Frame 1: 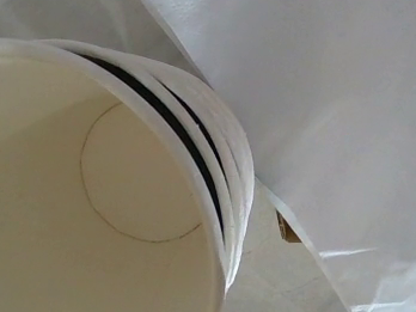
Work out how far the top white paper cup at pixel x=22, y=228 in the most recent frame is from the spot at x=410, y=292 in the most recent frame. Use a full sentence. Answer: The straight-line distance between the top white paper cup at pixel x=22, y=228 in the most recent frame and the spot at x=410, y=292 in the most recent frame is 14.5 centimeters.
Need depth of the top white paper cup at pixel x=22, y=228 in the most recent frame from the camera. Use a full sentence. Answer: The range from the camera to the top white paper cup at pixel x=22, y=228 in the most recent frame is 15.3 centimeters.
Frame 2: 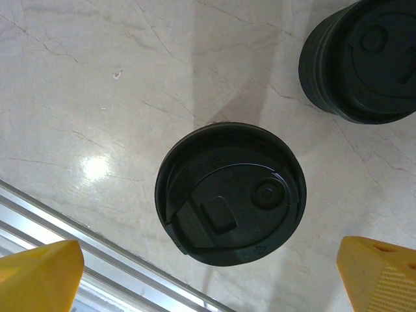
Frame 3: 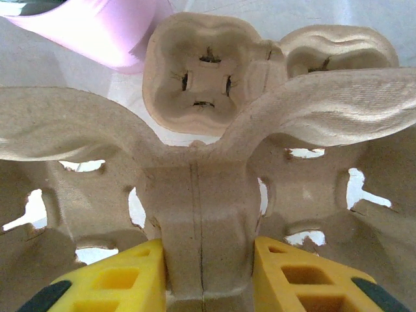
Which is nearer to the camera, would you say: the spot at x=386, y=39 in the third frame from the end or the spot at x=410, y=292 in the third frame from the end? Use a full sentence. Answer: Of the spot at x=386, y=39 in the third frame from the end and the spot at x=410, y=292 in the third frame from the end, the lower depth value goes to the spot at x=410, y=292 in the third frame from the end.
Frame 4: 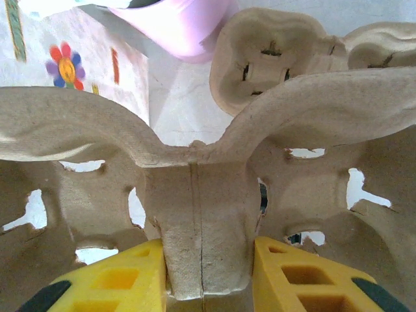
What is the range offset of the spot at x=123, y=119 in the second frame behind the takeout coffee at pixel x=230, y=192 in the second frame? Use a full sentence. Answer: Taking the takeout coffee at pixel x=230, y=192 in the second frame as the reference, the spot at x=123, y=119 in the second frame is farther away by 11.5 centimeters.
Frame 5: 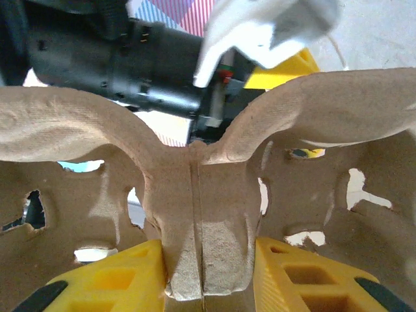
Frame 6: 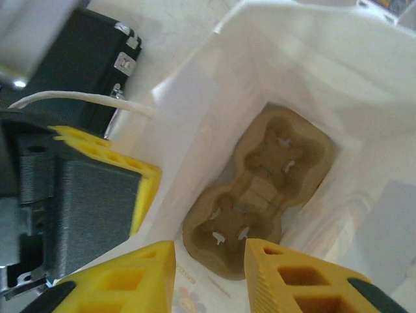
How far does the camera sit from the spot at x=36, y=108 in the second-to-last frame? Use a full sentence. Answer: The spot at x=36, y=108 in the second-to-last frame has a depth from the camera of 7.0 centimeters.
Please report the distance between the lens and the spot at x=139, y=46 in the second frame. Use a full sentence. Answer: From the lens, the spot at x=139, y=46 in the second frame is about 22.8 centimeters away.
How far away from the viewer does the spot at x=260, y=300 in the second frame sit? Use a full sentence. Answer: The depth of the spot at x=260, y=300 in the second frame is 30.8 centimeters.
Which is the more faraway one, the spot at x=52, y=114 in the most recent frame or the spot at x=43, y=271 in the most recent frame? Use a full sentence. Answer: When the spot at x=52, y=114 in the most recent frame and the spot at x=43, y=271 in the most recent frame are compared by camera distance, the farther is the spot at x=52, y=114 in the most recent frame.
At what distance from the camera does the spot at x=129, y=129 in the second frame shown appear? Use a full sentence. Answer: From the lens, the spot at x=129, y=129 in the second frame shown is about 25.1 centimeters away.
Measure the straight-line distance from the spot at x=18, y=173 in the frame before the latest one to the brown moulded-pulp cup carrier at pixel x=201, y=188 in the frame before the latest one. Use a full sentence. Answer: The direct distance between the spot at x=18, y=173 in the frame before the latest one and the brown moulded-pulp cup carrier at pixel x=201, y=188 in the frame before the latest one works out to 8.4 centimeters.
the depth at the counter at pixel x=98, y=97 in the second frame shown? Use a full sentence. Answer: Seen from the camera, the counter at pixel x=98, y=97 in the second frame shown lies at a depth of 24.2 centimeters.
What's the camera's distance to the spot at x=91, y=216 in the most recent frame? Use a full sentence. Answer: The camera sees the spot at x=91, y=216 in the most recent frame at a depth of 10.6 centimeters.
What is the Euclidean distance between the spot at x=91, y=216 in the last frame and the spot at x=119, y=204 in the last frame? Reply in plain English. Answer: Straight-line distance, the spot at x=91, y=216 in the last frame to the spot at x=119, y=204 in the last frame: 1.3 centimeters.
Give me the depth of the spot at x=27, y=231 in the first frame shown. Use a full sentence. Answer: From where the picture was taken, the spot at x=27, y=231 in the first frame shown is about 15.5 centimeters away.
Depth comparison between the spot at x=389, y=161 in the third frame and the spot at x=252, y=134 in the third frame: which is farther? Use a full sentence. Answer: From the camera's viewpoint, the farther of the spot at x=389, y=161 in the third frame and the spot at x=252, y=134 in the third frame is the spot at x=389, y=161 in the third frame.
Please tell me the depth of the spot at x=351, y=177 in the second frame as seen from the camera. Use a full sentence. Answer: By my estimate, the spot at x=351, y=177 in the second frame is 25.9 centimeters from the camera.
